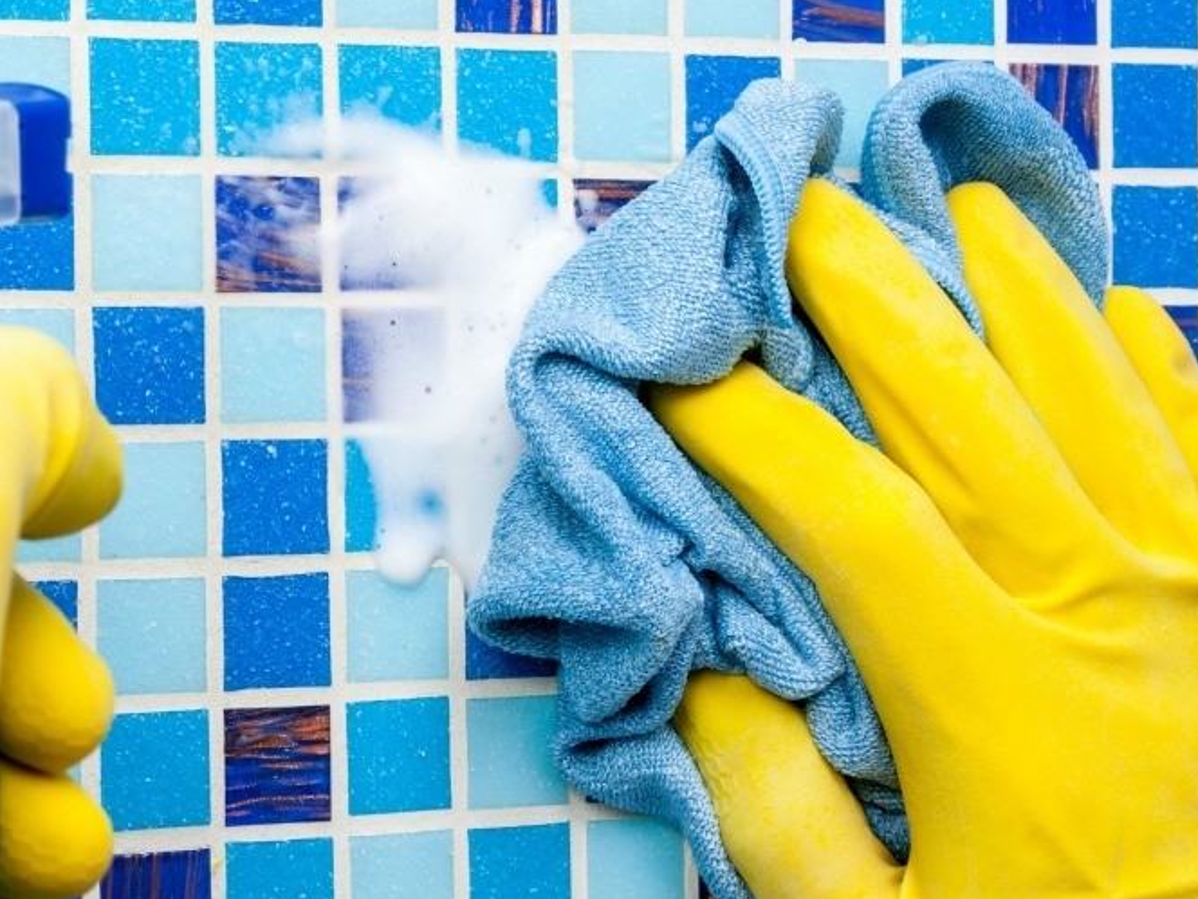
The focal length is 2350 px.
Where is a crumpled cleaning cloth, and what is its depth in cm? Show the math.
Location: (670, 526)
Opposite edges: (587, 791), (912, 76)
Size in the image = √((912 − 587)² + (791 − 76)²) = 785 px
True size ≈ 12.8 cm
Depth = focal length × true size ÷ size in the image = 2350 × 12.8 ÷ 785 = 38.3 cm
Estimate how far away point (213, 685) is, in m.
0.39
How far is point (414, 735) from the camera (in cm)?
39.8
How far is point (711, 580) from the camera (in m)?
0.39
